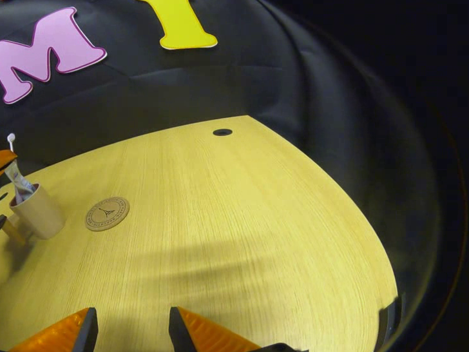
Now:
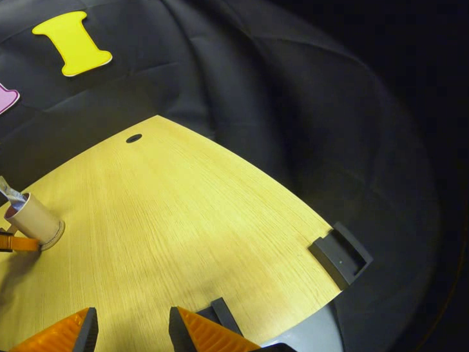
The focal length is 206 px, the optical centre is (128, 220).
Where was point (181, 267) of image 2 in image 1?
[259, 302]
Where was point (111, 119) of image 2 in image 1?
[200, 105]
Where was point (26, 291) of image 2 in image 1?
[56, 271]
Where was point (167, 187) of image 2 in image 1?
[259, 199]
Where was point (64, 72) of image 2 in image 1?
[162, 43]
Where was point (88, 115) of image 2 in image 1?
[177, 94]
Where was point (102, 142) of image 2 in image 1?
[185, 126]
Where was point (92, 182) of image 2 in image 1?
[168, 165]
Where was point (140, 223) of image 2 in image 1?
[223, 232]
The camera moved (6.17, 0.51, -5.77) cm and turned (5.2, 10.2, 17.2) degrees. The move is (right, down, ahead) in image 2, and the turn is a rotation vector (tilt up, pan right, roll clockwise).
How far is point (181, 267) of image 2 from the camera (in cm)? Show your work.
Match in image 1: (259, 302)
Lens distortion: too large to triangulate
Depth ≈ 23.4 cm
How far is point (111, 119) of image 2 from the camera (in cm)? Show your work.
Match in image 1: (200, 105)
Lens distortion: too large to triangulate
Depth ≈ 62.5 cm
